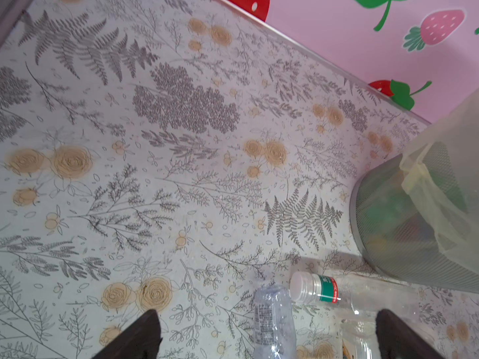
**Question:** Find the left/right offset of the crushed bottle relative to the tips of the gripper.
**Answer:** Best guess: 2 mm right.

**Question:** In gripper-forward terms, how far away is the crushed bottle from the tips?
**Answer:** 109 mm ahead.

**Question:** For the crushed bottle, give the up-or-down offset from the gripper's boresight in the wrist image.
**Answer:** 169 mm down.

